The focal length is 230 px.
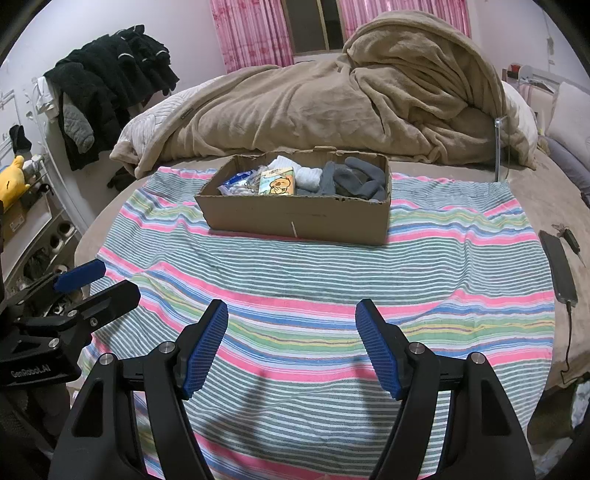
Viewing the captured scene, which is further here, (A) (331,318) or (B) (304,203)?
(B) (304,203)

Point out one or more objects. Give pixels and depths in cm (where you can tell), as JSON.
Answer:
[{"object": "phone", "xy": [560, 266]}, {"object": "yellow plush toy", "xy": [13, 181]}, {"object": "white rolled cloth", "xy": [304, 173], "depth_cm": 30.7}, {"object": "cartoon animal", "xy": [277, 181], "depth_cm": 28.0}, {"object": "bed", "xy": [534, 207]}]

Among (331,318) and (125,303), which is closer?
(125,303)

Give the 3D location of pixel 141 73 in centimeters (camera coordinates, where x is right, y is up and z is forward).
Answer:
(-108.9, 121.9, 102.3)

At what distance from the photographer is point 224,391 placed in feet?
0.48

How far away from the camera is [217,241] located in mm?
309

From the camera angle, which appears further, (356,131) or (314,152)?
(356,131)

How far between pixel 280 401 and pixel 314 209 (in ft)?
0.62

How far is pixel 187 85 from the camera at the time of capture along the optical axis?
1.89m

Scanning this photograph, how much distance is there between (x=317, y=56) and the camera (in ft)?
6.83

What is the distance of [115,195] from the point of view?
4.738ft

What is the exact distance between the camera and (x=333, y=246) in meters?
0.26

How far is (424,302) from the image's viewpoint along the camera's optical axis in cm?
19.3

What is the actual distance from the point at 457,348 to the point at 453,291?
7.0 centimetres

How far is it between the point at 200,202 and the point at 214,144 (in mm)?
390

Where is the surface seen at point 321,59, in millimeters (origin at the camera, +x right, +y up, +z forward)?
(369, 2222, 2096)

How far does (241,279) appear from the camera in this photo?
0.26 meters

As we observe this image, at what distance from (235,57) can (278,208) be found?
3105mm
